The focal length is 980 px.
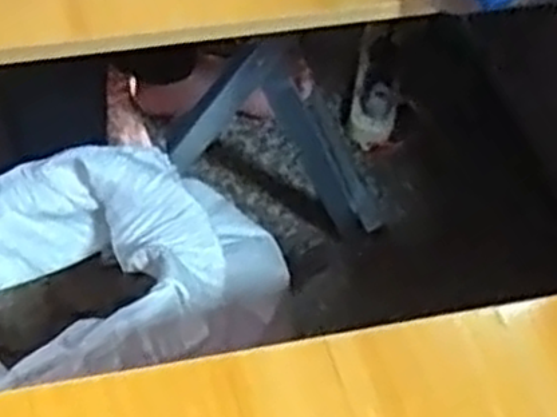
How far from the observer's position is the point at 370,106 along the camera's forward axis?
1262 millimetres

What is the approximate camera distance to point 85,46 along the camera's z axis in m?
0.525

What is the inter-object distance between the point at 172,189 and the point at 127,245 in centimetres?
5.5

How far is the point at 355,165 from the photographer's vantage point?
1262 mm

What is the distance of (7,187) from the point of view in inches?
30.74

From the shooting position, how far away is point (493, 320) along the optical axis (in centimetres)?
50.5

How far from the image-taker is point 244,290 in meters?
0.784

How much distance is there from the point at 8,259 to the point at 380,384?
409 mm

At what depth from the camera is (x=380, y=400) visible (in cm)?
46.6

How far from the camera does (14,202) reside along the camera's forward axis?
77.5cm

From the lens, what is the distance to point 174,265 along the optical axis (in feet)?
2.247

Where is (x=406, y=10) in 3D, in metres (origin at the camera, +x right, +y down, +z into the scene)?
(0.076, -0.120, 0.600)

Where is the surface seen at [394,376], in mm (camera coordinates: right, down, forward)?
(54, 80, 475)

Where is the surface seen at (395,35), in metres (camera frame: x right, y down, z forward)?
(0.151, -0.225, 1.294)
